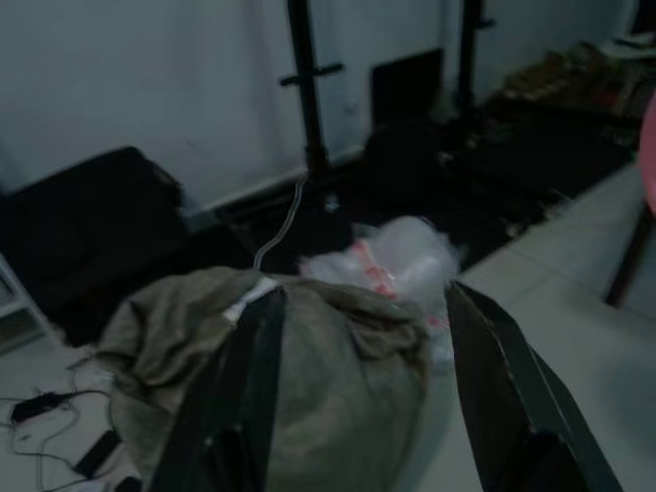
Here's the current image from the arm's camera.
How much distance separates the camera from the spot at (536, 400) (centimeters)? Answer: 7.0 centimeters
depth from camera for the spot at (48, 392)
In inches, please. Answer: 44.2 inches
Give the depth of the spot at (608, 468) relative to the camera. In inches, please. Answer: 2.9 inches
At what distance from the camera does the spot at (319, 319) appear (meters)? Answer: 0.718 meters
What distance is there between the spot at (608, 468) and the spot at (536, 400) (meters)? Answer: 0.019 meters
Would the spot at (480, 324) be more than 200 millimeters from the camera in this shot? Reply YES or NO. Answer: NO
